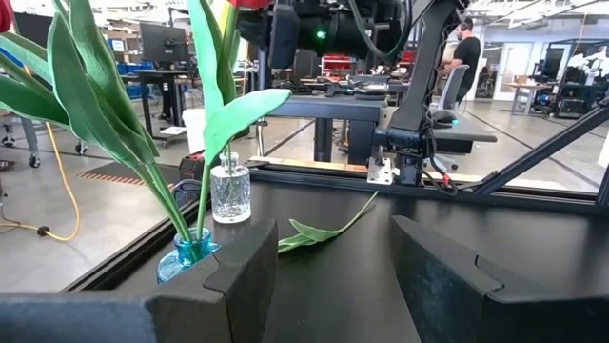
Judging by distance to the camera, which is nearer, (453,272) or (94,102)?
(453,272)

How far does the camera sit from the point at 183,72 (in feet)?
12.908

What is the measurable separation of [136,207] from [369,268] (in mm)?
2524

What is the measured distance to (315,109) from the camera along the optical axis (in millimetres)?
1002

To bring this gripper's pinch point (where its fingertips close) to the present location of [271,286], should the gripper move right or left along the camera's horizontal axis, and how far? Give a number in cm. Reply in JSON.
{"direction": "left", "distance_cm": 2.1}

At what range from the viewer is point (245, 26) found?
1.204 feet

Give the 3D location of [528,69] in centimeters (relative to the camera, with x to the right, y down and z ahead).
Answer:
(342.3, -162.3, 470.1)

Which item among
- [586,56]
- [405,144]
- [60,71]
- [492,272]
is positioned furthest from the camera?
[586,56]

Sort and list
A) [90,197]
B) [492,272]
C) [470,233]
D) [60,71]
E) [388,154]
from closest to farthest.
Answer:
[492,272]
[60,71]
[470,233]
[388,154]
[90,197]

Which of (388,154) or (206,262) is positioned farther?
(388,154)

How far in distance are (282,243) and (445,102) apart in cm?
252.0

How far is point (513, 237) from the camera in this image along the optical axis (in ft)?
1.557

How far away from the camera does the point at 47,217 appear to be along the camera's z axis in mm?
2276

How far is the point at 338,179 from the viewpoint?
663mm

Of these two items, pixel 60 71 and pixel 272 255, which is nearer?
pixel 272 255

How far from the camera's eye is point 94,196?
2642 mm

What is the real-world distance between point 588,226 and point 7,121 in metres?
5.607

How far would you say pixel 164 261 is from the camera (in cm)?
25.5

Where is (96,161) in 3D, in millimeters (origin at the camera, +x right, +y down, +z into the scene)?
(-2436, -146, 3524)

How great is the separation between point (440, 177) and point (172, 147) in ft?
13.022

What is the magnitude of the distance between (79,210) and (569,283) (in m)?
2.941

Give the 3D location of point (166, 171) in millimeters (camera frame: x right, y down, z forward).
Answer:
(-1460, -22, 3170)

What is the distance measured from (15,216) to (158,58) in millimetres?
2249

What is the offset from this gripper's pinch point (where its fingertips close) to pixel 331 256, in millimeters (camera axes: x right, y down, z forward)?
(23, 93, 307)

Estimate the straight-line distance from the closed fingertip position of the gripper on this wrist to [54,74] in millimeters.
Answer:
134

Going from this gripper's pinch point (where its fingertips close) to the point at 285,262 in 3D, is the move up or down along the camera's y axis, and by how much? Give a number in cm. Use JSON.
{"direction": "down", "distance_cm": 9.6}

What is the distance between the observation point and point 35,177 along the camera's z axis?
299.8cm
